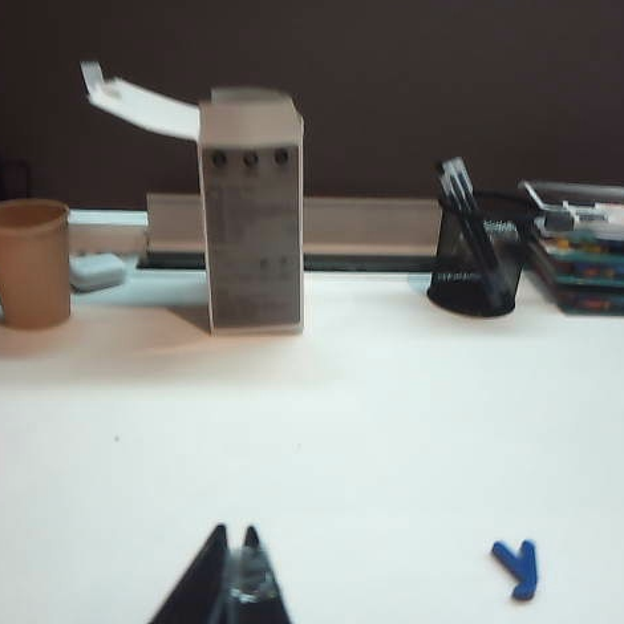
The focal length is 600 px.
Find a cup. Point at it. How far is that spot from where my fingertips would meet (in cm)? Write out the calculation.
Where the fingertips would meet: at (233, 548), depth: about 9.5 cm
Cup: at (23, 233), depth: about 46.4 cm
Forward = object depth - fingertip depth = 46.4 - 9.5 = 36.9 cm
Right of the fingertips: about -19.7 cm
Down from the fingertips: about -9.5 cm
Total distance = sqrt(forward^2 + right^2 + down^2) = sqrt(36.9^2 + (-19.7)^2 + (-9.5)^2) = 42.9 cm
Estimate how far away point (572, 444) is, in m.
0.400
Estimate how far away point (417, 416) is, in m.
0.421
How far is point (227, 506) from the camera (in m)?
0.339
